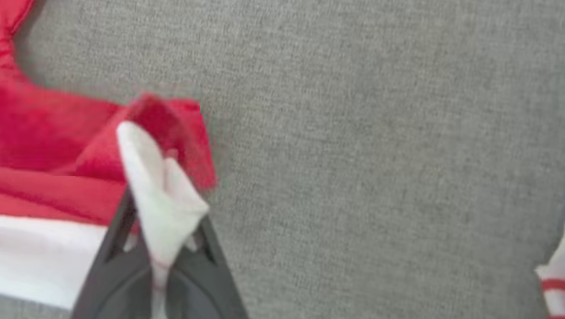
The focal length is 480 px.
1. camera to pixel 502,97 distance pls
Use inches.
7.2 inches.
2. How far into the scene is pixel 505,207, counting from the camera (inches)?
7.1 inches.
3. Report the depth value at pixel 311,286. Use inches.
7.2 inches.
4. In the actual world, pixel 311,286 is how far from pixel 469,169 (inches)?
2.6 inches.
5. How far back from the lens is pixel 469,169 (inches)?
7.1 inches.
